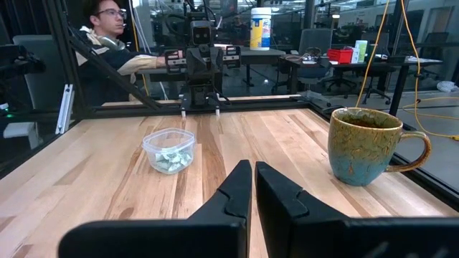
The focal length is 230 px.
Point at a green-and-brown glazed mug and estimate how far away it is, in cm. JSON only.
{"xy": [366, 133], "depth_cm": 33.7}
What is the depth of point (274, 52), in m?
1.22
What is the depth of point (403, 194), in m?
0.37
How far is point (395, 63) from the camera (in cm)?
278.7
